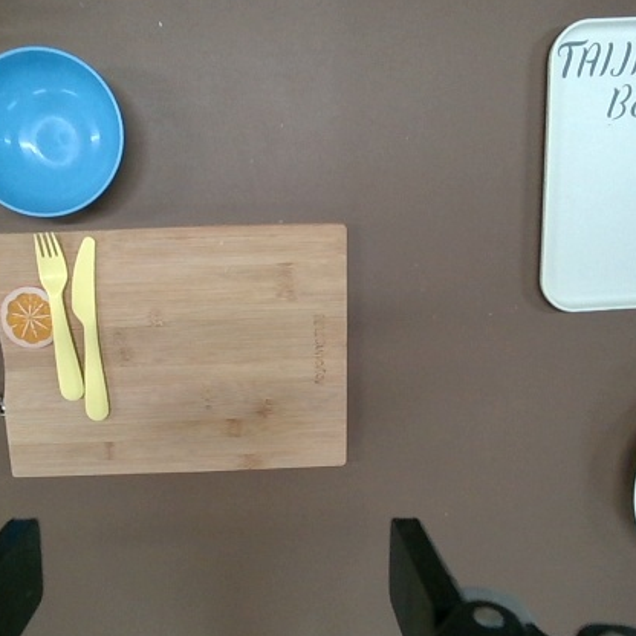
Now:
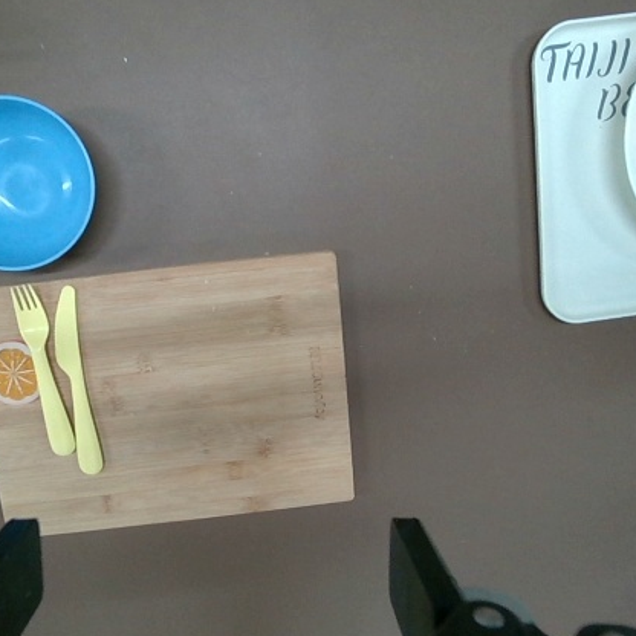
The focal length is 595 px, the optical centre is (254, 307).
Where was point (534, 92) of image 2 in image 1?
[549, 86]
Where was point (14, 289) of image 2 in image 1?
[37, 236]
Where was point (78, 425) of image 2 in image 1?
[88, 372]
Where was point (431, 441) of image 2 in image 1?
[424, 414]
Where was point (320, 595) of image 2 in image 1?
[305, 555]
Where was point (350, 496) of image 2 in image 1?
[342, 461]
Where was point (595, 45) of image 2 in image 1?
[611, 45]
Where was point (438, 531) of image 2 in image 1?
[423, 502]
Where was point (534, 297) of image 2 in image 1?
[533, 283]
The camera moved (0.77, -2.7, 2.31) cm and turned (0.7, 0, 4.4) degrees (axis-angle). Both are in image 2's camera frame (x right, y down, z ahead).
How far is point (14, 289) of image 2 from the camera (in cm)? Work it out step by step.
Match in image 1: (37, 236)
Lens distortion: small
Corrected for the turn = (37, 236) rotated by (-0.7, 0, -4.4) degrees = (33, 260)
Disparity in y = 260 - 289 = -29 px
Pixels from centre = 260 - 307 = -47 px
Depth = (focal length · move down - pixels from centre · move ahead) / disparity = (595 · (-2.7) - (-47) · 2.31) / (-29) = (-1606.5 - (-108.57)) / (-29) = -1497.93 / (-29) = 51.7 cm
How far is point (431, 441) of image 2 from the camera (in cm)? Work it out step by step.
Match in image 1: (424, 414)
Lens distortion: small
Corrected for the turn = (424, 414) rotated by (-0.7, 0, -4.4) degrees = (432, 408)
Disparity in y = 408 - 441 = -33 px
Pixels from centre = 408 - 307 = 101 px
Depth = (focal length · move down - pixels from centre · move ahead) / disparity = (595 · (-2.7) - 101 · 2.31) / (-33) = (-1606.5 - 233.31) / (-33) = -1839.81 / (-33) = 55.8 cm
